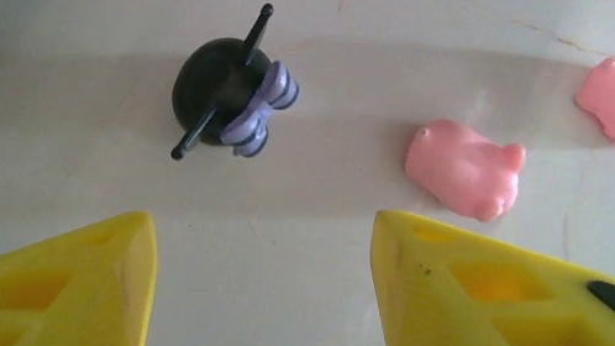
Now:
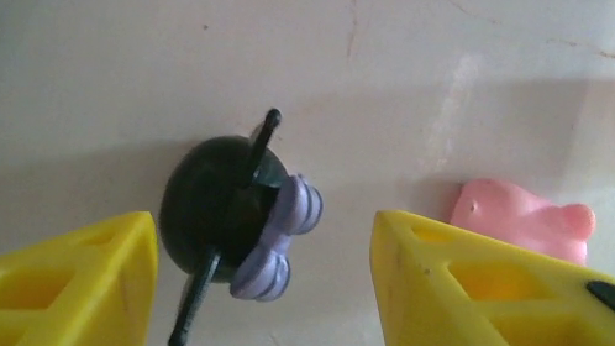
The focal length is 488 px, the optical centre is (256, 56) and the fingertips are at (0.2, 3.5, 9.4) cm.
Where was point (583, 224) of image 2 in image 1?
[515, 157]
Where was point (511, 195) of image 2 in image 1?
[459, 130]
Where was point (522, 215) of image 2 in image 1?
[464, 144]
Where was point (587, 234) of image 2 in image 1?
[517, 166]
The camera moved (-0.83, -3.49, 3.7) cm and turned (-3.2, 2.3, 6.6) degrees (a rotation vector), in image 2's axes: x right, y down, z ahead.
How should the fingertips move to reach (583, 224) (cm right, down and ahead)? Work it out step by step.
In image 1: (515, 157)
Lens distortion: small
Without the rotation = (515, 157) rotated by (3.2, -2.3, -6.6) degrees = (496, 99)
Shift in y = 99 - 224 = -125 px
Pixels from centre = 99 - 56 = 43 px
Depth = (focal length * move down - pixels from centre * move ahead) / shift = (488 * (-3.49) - 43 * 3.7) / (-125) = (-1703.12 - 159.1) / (-125) = -1862.22 / (-125) = 14.9 cm
Right of the camera = (x - centre x) * depth / focal length = (583 - 256) * 14.9 / 488 = 10.0 cm
Down from the camera = (y - centre y) * depth / focal length = (224 - 56) * 14.9 / 488 = 5.1 cm
From the fingertips = (right, down, depth) - fingertips = (10.0, 5.1, 14.9) - (0.2, 3.5, 9.4) = (9.8, 1.6, 5.5) cm
Would closing now pinch that exact spot? no
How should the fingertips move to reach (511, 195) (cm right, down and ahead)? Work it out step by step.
In image 1: (459, 130)
Lens distortion: small
Without the rotation = (459, 130) rotated by (3.2, -2.3, -6.6) degrees = (441, 79)
Shift in y = 79 - 195 = -116 px
Pixels from centre = 79 - 56 = 23 px
Depth = (focal length * move down - pixels from centre * move ahead) / shift = (488 * (-3.49) - 23 * 3.7) / (-116) = (-1703.12 - 85.1) / (-116) = -1788.22 / (-116) = 15.4 cm
Right of the camera: about 8.2 cm
Down from the camera: about 4.5 cm
From the fingertips = (right, down, depth) - fingertips = (8.2, 4.5, 15.4) - (0.2, 3.5, 9.4) = (8.0, 1.0, 6.0) cm
Would closing now pinch that exact spot? no
